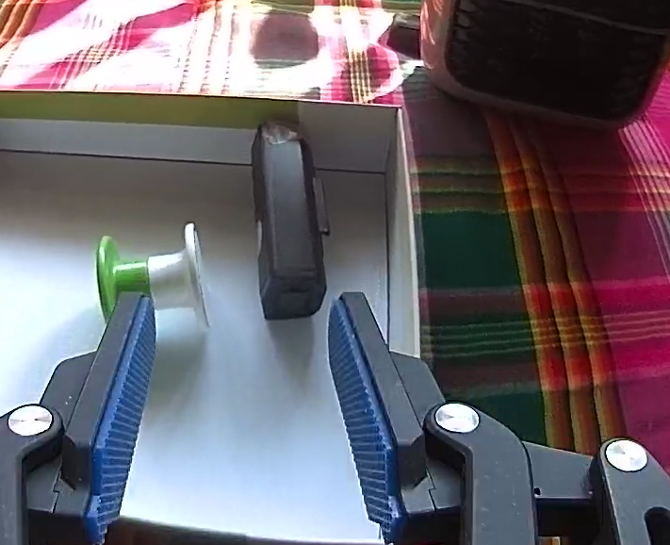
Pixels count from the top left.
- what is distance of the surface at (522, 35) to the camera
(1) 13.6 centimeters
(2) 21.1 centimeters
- 2
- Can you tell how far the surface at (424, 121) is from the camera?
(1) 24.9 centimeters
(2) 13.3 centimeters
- 1
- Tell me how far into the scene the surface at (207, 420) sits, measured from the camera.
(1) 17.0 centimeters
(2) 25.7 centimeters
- 1
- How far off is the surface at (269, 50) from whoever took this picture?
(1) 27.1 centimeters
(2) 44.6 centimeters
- 1
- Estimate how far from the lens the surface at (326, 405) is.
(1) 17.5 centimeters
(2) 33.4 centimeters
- 1
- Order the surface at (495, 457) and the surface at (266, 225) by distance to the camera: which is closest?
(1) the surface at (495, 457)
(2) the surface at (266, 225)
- 1
